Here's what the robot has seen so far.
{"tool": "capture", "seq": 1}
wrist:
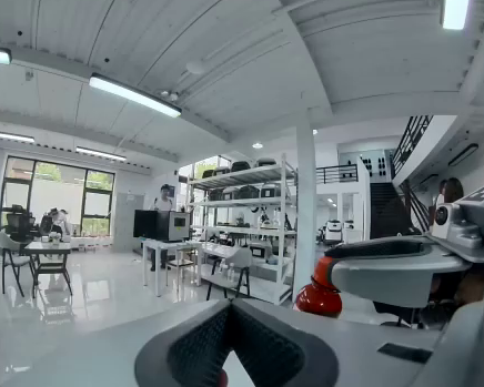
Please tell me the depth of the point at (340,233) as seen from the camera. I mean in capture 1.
Its depth is about 633 cm.
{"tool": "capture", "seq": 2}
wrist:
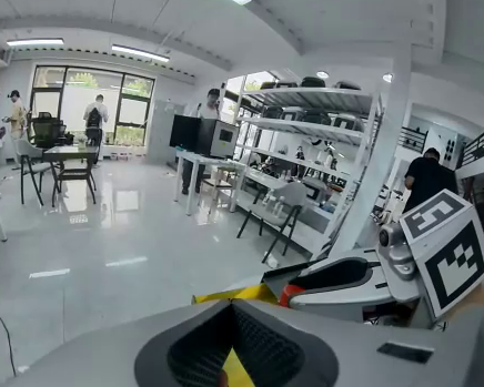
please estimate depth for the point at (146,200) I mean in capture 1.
The depth is 541 cm.
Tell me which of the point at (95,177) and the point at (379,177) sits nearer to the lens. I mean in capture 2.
The point at (379,177) is the nearer one.
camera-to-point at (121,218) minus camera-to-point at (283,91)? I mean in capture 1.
by 231 cm
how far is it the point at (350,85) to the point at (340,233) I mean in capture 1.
Somewhere around 608 cm.
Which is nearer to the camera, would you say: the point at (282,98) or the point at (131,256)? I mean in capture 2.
The point at (131,256) is nearer.
